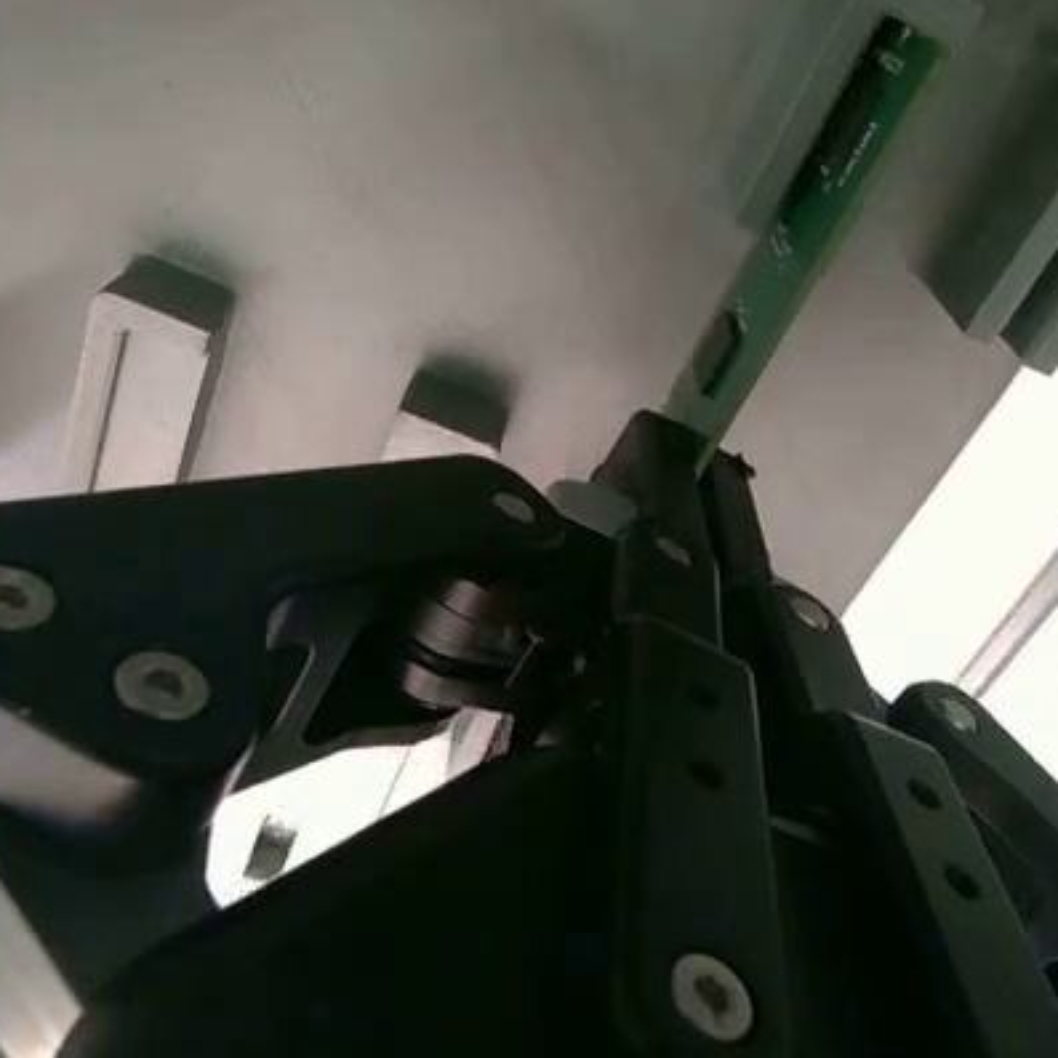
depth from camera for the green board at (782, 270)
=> around 14.7 centimeters
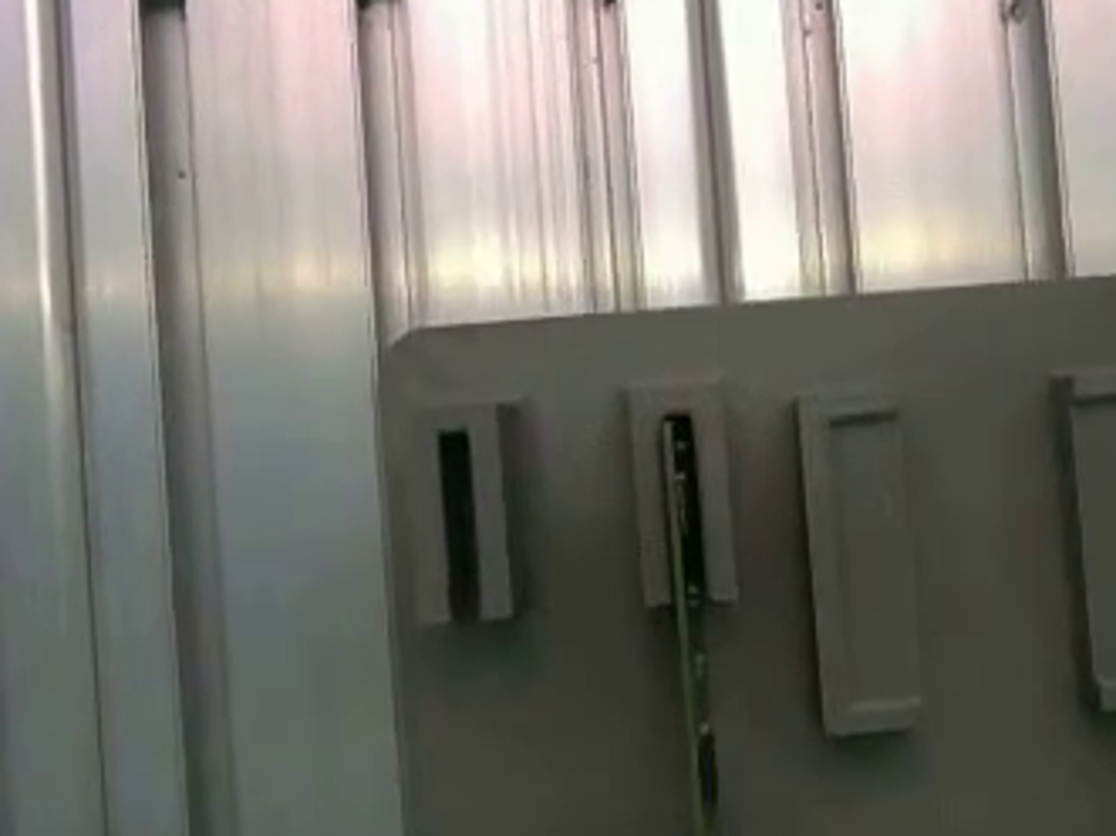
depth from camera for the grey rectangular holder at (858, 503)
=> around 22.9 centimeters
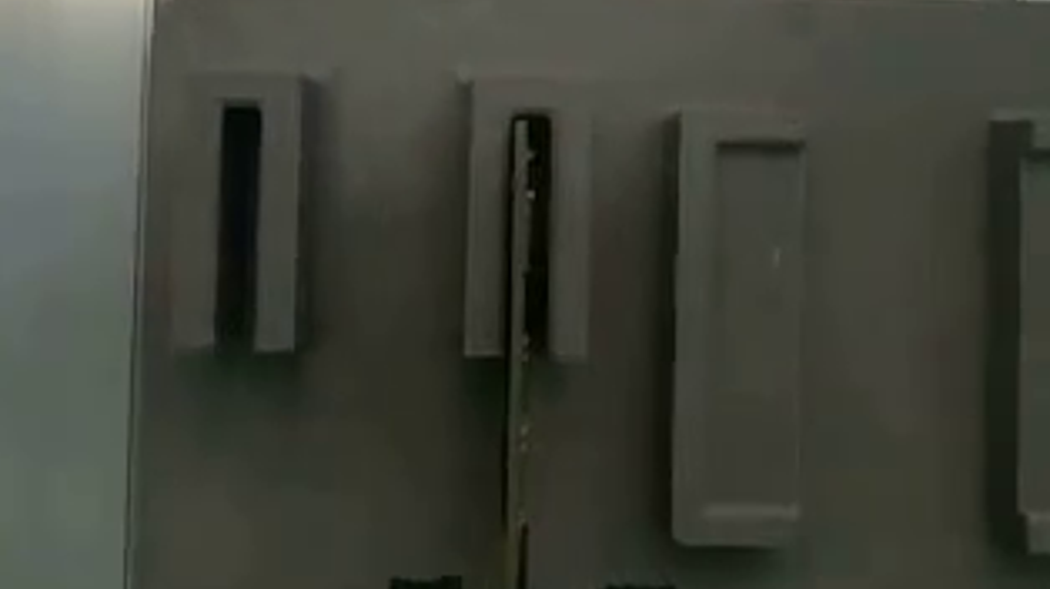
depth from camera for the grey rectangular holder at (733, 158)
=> around 17.9 centimeters
